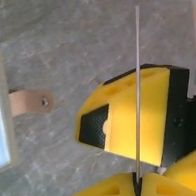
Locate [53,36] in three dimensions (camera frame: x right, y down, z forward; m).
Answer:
(-0.047, -0.066, 0.344)

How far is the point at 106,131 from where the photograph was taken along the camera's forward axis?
6.27 inches

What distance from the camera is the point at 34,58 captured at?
324 millimetres

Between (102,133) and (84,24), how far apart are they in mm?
250

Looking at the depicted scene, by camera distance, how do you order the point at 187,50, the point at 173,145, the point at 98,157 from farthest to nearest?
the point at 187,50 → the point at 98,157 → the point at 173,145

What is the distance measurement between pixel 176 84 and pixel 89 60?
226mm

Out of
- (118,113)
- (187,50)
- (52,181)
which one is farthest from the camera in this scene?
(187,50)

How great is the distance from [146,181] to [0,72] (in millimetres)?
223

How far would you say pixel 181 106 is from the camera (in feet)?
0.594

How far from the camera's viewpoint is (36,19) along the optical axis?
12.87 inches

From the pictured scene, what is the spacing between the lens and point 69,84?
0.364m

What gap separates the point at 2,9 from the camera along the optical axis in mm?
296

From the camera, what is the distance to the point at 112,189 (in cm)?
8.3

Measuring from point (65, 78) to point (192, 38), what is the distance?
39.3cm

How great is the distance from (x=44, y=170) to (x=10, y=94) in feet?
0.287

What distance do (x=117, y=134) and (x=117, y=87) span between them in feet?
0.086

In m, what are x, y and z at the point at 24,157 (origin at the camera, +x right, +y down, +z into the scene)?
(-0.068, 0.056, 0.318)

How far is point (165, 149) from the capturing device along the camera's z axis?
18.1 centimetres

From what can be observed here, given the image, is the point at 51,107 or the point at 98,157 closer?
the point at 51,107

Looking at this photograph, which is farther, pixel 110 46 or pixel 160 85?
pixel 110 46

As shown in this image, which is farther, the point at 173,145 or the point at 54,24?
the point at 54,24

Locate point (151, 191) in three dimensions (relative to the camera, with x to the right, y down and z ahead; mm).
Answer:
(13, 23, 80)

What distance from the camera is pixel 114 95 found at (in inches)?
6.38
